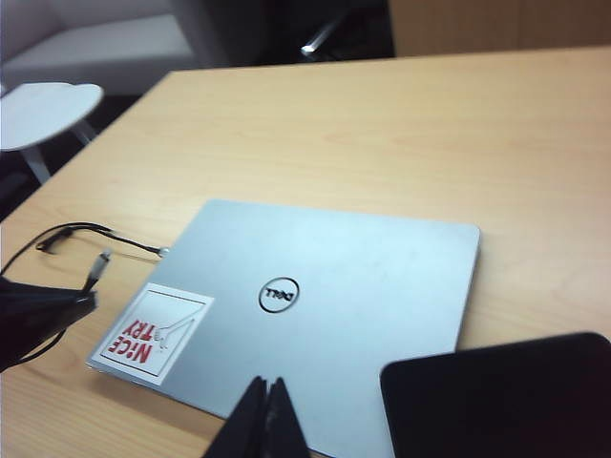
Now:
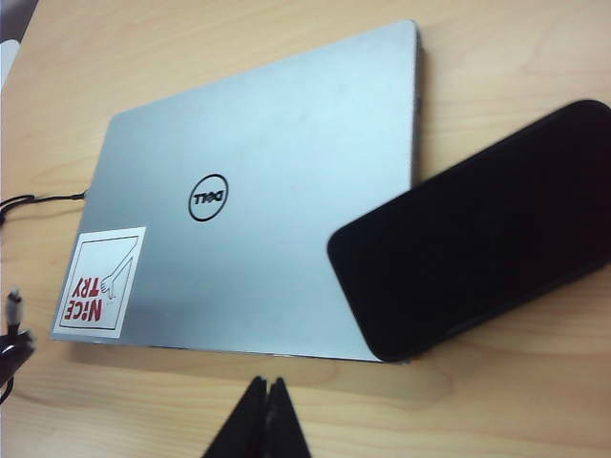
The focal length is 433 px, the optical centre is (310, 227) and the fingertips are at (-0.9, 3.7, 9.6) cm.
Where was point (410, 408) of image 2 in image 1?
out of view
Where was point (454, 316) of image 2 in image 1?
out of view
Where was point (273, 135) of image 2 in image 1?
[348, 267]
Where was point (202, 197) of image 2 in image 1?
[273, 293]
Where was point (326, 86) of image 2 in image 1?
[402, 248]
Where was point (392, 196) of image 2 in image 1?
[440, 351]
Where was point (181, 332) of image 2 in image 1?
[223, 400]
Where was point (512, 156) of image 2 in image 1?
[537, 355]
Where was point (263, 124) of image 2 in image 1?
[342, 256]
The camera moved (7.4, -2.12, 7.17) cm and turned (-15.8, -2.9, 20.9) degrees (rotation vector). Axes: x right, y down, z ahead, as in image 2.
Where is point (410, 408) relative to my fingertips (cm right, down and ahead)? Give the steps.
In image 1: out of view, so can't triangulate
Depth ≈ 23.2 cm
Right of the camera = (x - centre x) × depth / focal length = (410 - 310) × 23.2 / 433 = 5.4 cm
Down from the camera = (y - centre y) × depth / focal length = (408 - 227) × 23.2 / 433 = 9.7 cm
From the fingertips = (right, down, depth) - fingertips = (5.4, 9.7, 23.2) - (-0.9, 3.7, 9.6) = (6.3, 6.0, 13.6) cm
Would closing now pinch that exact spot? no
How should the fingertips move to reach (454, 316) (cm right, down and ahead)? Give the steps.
In image 1: out of view, so can't triangulate
Depth ≈ 21.2 cm
Right of the camera = (x - centre x) × depth / focal length = (454 - 310) × 21.2 / 433 = 7.1 cm
Down from the camera = (y - centre y) × depth / focal length = (316 - 227) × 21.2 / 433 = 4.4 cm
From the fingertips = (right, down, depth) - fingertips = (7.1, 4.4, 21.2) - (-0.9, 3.7, 9.6) = (8.0, 0.7, 11.6) cm
Would closing now pinch that exact spot? no
